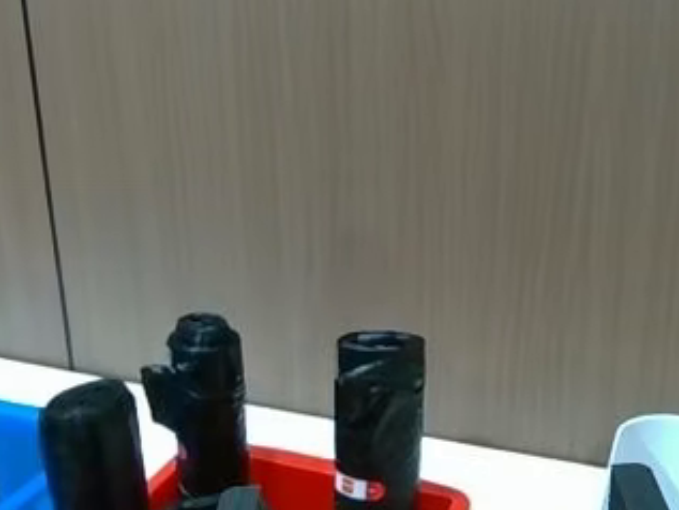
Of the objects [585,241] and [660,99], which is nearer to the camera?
[660,99]

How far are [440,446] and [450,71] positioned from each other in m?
0.283

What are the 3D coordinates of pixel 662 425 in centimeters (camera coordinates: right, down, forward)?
(17.4, 9.2, 44.2)

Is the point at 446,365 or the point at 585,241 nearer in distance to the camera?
the point at 585,241

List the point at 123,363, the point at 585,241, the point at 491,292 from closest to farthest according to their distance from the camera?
the point at 585,241
the point at 491,292
the point at 123,363

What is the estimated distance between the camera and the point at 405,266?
61.8cm

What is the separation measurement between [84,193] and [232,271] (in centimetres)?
14.1

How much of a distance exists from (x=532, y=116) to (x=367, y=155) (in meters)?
0.122

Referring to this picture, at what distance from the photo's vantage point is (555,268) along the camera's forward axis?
0.574 metres

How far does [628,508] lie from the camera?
0.144m

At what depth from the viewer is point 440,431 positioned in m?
0.653

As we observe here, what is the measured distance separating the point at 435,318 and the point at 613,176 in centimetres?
16.8

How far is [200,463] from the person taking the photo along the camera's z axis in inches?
18.40

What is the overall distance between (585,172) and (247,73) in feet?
0.827

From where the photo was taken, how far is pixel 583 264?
566 mm

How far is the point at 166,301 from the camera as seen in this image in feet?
2.333

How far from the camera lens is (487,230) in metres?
0.585

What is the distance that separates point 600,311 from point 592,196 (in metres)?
0.083

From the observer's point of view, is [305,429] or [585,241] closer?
[585,241]

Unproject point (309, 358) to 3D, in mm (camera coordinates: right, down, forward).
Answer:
(-22, 82, 676)

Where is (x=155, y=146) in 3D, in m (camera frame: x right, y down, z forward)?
(-0.141, -0.084, 0.667)

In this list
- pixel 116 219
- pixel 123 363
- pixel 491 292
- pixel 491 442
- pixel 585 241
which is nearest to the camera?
pixel 585 241

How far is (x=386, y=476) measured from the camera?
0.428 meters
